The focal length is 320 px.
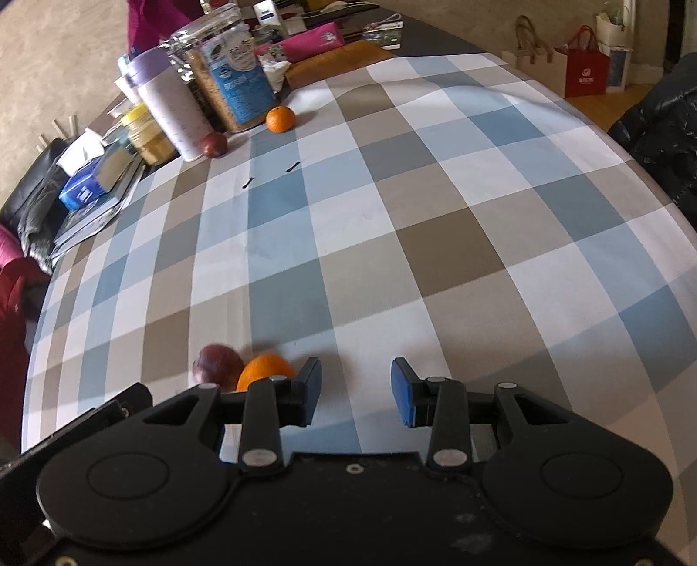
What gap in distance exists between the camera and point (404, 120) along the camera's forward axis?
0.328 meters

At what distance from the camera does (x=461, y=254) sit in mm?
224

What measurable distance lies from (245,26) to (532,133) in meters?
0.382

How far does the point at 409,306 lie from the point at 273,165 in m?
0.236

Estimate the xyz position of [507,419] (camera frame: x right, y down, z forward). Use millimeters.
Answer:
(37, 33, 69)

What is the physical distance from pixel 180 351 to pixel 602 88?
2.405m

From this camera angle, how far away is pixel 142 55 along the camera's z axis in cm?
27.2

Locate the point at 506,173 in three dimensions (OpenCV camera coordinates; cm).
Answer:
(13.1, -9.8, 25.2)

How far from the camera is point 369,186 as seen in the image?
0.282 meters

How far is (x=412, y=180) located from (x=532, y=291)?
14.2cm

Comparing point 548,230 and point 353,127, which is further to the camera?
point 353,127

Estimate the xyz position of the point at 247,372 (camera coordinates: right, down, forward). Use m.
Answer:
(-0.066, 0.052, 0.183)

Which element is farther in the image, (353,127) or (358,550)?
(353,127)

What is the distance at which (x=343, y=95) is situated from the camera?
0.378 m

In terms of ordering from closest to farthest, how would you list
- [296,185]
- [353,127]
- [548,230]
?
[548,230]
[296,185]
[353,127]

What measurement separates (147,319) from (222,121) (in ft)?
0.999

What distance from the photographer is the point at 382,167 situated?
0.960ft

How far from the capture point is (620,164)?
0.743 feet

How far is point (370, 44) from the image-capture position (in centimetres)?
45.7

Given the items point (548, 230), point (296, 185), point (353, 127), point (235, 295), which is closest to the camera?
point (548, 230)

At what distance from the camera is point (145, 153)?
428mm

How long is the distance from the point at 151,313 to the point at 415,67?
0.462 m

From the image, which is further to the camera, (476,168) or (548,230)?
(476,168)
